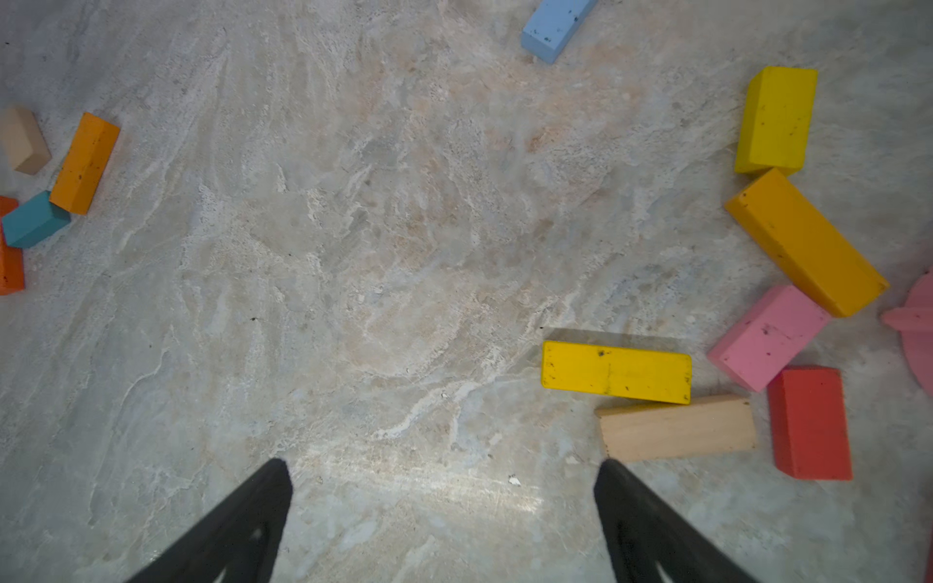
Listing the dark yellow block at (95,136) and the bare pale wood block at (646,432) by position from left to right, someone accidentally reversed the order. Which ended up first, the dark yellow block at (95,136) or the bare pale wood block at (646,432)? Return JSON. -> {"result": "the bare pale wood block"}
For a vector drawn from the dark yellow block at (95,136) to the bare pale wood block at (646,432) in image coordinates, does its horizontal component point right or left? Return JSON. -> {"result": "right"}
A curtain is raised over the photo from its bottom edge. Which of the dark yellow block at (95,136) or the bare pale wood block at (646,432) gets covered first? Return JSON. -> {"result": "the bare pale wood block"}
